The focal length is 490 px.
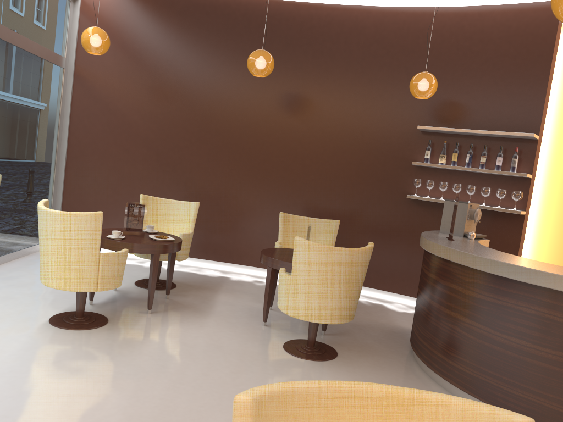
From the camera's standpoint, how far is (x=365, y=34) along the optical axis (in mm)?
6444

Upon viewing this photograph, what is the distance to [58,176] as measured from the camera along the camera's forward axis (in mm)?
6881

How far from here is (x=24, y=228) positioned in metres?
6.15

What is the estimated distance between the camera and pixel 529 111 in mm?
5620

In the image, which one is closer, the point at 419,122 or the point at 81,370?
the point at 81,370

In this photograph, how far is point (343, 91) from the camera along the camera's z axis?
258 inches

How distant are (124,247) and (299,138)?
10.2ft

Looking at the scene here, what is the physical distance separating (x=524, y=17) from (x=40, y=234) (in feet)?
18.4

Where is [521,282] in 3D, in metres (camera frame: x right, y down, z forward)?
(1.61, 0.48, 3.27)

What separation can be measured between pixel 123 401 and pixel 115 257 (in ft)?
4.44

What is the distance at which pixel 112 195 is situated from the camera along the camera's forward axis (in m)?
6.95

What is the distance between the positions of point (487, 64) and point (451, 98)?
555mm

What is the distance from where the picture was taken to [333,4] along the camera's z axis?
652 cm

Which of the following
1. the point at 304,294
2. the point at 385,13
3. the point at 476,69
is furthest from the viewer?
the point at 385,13

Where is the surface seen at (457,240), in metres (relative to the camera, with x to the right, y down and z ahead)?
(1.59, 0.26, 4.39)

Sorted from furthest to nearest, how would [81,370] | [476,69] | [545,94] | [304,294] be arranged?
[476,69] → [545,94] → [304,294] → [81,370]

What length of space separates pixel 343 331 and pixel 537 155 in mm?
3086

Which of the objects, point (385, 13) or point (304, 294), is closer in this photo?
point (304, 294)

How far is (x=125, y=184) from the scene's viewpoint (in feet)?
22.7

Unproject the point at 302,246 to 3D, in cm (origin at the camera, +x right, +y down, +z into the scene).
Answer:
(16, 28, 383)

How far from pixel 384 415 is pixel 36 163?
6.12 metres

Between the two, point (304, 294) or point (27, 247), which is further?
point (27, 247)

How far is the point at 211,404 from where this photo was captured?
3.09m
